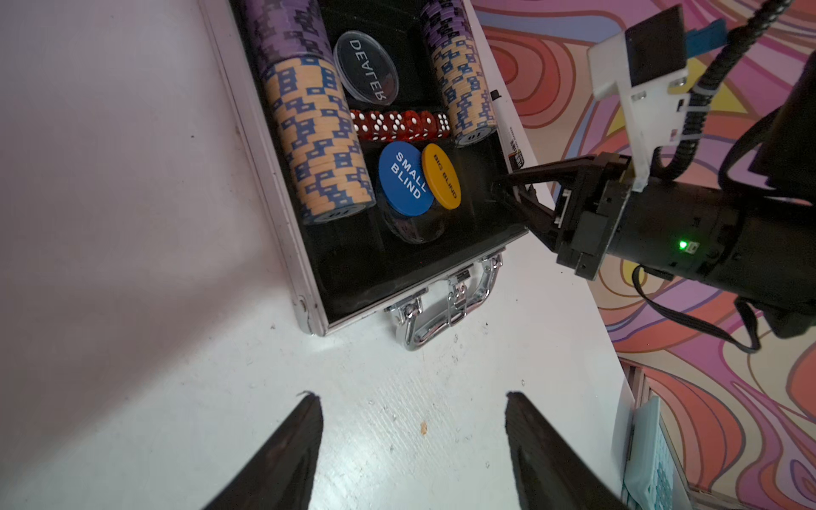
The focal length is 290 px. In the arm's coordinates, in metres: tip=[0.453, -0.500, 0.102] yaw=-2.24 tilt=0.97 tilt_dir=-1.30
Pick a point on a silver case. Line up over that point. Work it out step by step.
Silver case: at (282, 221)
Where the gripper would land: (314, 382)
Gap right in the image ≈ -0.030 m
Gap up in the image ≈ 0.073 m
Image right, in the arm's axes = (cos(yaw), sin(yaw)) = (cos(-2.24), sin(-2.24)) = (-0.620, -0.784)
Image up, in the arm's axes = (-sin(yaw), cos(yaw)) = (0.784, -0.620)
Move = gap right × image right + gap up × image up = -0.030 × (-0.620, -0.784) + 0.073 × (0.784, -0.620) = (0.076, -0.022) m
Target = tip + move = (0.453, -0.500) + (0.076, -0.022) = (0.529, -0.522) m
Length of the move = √(0.076² + (-0.022)²) = 0.079 m
Lined up before moving (within 0.02 m)? 0.079 ≥ 0.02, so no
